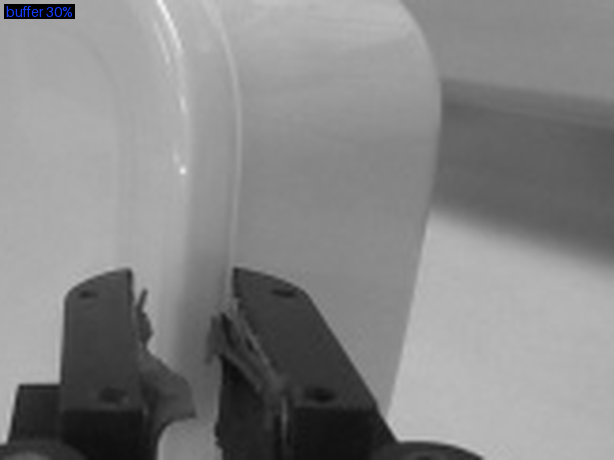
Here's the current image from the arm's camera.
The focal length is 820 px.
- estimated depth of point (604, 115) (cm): 28
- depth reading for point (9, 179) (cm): 15
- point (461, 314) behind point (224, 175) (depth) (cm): 17
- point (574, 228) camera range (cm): 27
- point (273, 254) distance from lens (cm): 12
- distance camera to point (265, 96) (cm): 12
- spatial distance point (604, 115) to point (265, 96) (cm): 19
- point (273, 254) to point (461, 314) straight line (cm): 16
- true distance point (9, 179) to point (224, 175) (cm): 7
